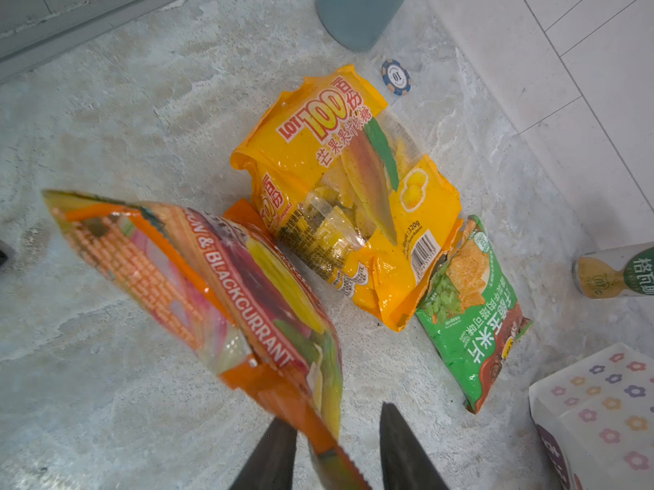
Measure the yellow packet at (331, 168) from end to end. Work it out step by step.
Real size ~ 17.3 cm
Edge pixels: (270, 107), (431, 268)
Size in the image = sqrt((431 - 270)**2 + (268 - 107)**2) = 228 px
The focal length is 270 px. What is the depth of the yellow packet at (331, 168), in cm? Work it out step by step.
Depth = focal length * real size / size in the image = 270 * 17.3 / 228 = 20.5 cm
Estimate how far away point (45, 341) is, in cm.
15.3
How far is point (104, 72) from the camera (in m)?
0.191
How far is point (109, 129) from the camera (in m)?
0.186
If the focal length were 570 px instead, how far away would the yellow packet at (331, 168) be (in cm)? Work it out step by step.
Depth = focal length * real size / size in the image = 570 * 17.3 / 228 = 43.2 cm
